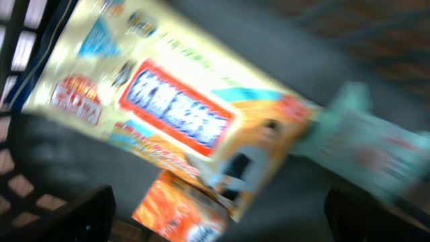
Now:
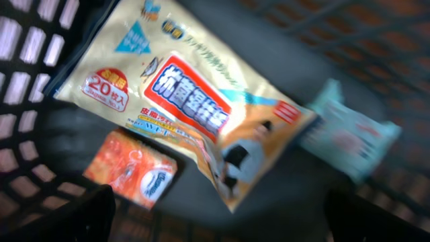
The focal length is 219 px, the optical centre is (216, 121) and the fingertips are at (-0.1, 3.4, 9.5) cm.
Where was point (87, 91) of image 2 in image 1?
[54, 104]
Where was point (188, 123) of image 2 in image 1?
[171, 135]
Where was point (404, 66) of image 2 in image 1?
out of view
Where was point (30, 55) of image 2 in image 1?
out of view
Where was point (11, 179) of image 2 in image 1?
out of view
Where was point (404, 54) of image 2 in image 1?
out of view
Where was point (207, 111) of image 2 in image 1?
[199, 118]
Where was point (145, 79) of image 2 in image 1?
[117, 88]
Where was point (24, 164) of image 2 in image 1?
out of view
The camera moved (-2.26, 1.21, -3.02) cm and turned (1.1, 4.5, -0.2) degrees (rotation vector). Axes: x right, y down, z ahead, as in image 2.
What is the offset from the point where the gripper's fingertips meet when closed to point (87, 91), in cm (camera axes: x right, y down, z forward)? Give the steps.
Same point in image 1: (54, 104)
Lens distortion: small
With the camera's turn undone = (54, 104) rotated by (-1.1, -4.5, 0.2) degrees = (26, 107)
Shift in x = 26 - 87 = -61 px
Pixels from centre = 26 - 216 = -190 px
Depth = (focal length × move right - pixels from centre × move ahead) / shift = (219 × (-2.26) - (-190) × (-3.02)) / (-61) = (-494.94 - 573.8) / (-61) = -1068.74 / (-61) = 17.5 cm
Right of the camera ≈ -10.5 cm
Down from the camera ≈ -2.4 cm
Offset = (right, down, depth) - fingertips = (-10.5, -2.4, 17.5) - (-0.1, 3.4, 9.5) = (-10.4, -5.8, 8.0) cm
Between the fingers? no
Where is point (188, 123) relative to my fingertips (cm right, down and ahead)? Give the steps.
Same point in image 1: (171, 135)
Lens distortion: small
With the camera's turn undone = (171, 135) rotated by (-1.1, -4.5, 0.2) degrees = (153, 139)
Shift in x = 153 - 188 = -35 px
Pixels from centre = 153 - 216 = -63 px
Depth = (focal length × move right - pixels from centre × move ahead) / shift = (219 × (-2.26) - (-63) × (-3.02)) / (-35) = (-494.94 - 190.26) / (-35) = -685.2 / (-35) = 19.6 cm
Right of the camera = (x - centre x) × depth / focal length = (188 - 216) × 19.6 / 219 = -2.5 cm
Down from the camera = (y - centre y) × depth / focal length = (123 - 121) × 19.6 / 219 = 0.2 cm
Offset = (right, down, depth) - fingertips = (-2.5, 0.2, 19.6) - (-0.1, 3.4, 9.5) = (-2.4, -3.2, 10.1) cm
Between the fingers? no
